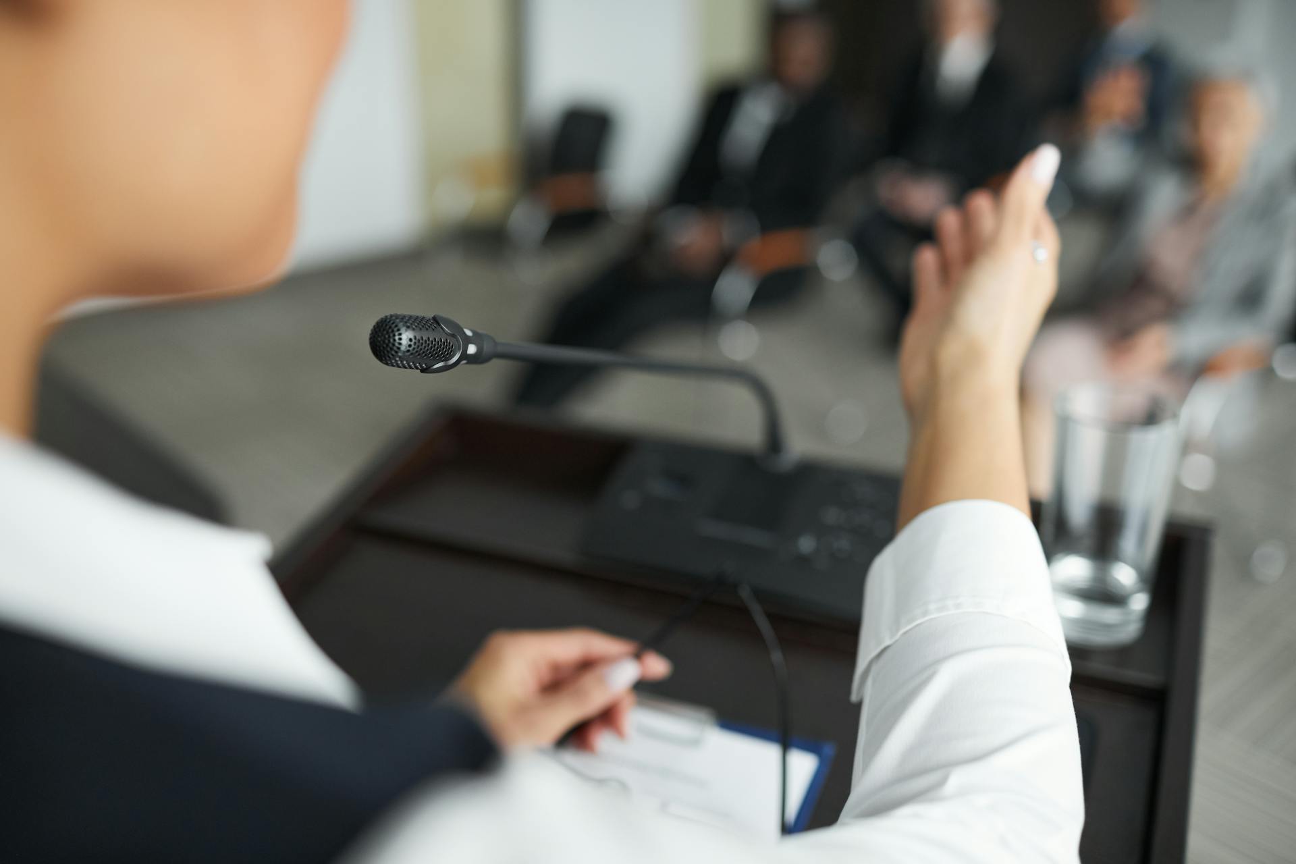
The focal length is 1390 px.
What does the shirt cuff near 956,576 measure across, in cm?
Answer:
That'd be about 10.2 cm.
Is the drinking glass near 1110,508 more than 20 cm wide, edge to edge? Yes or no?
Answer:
no
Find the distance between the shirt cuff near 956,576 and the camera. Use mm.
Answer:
The depth is 673 mm.
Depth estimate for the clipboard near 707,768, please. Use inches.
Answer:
Approximately 33.1 in.
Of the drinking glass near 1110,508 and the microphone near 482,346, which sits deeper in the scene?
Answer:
It's the drinking glass.
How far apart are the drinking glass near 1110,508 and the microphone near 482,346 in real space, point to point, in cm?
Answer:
Best guess: 44.5 cm.
